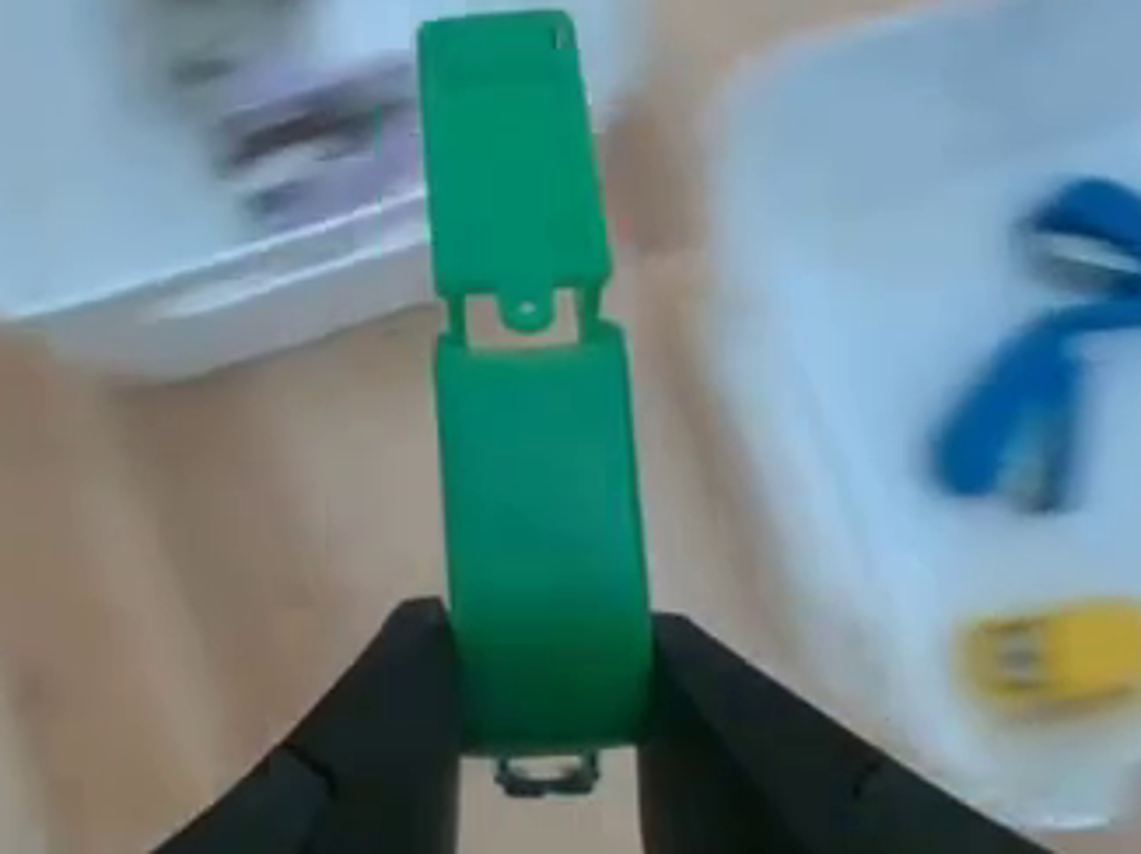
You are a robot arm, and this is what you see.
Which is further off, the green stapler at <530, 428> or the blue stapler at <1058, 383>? The blue stapler
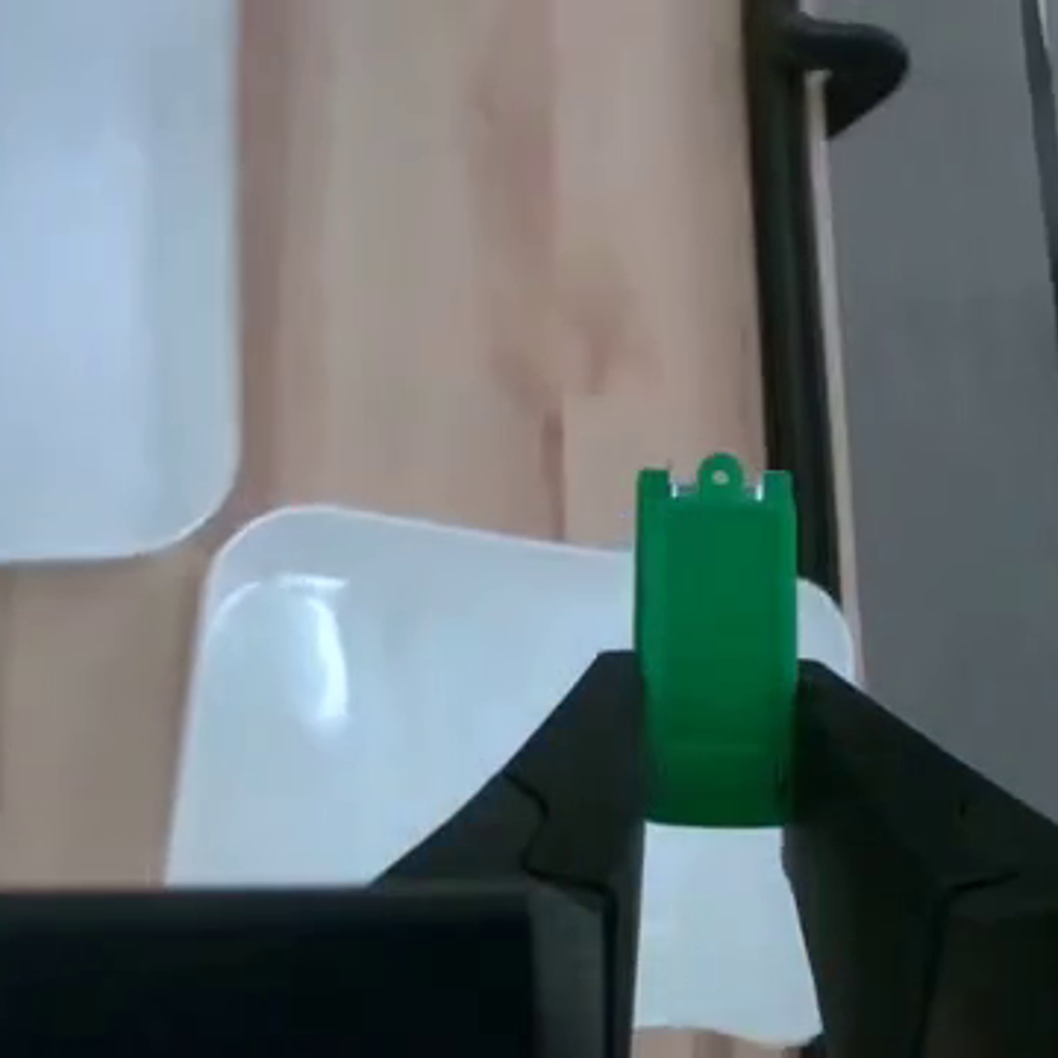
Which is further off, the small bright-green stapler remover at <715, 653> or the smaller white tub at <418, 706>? The smaller white tub
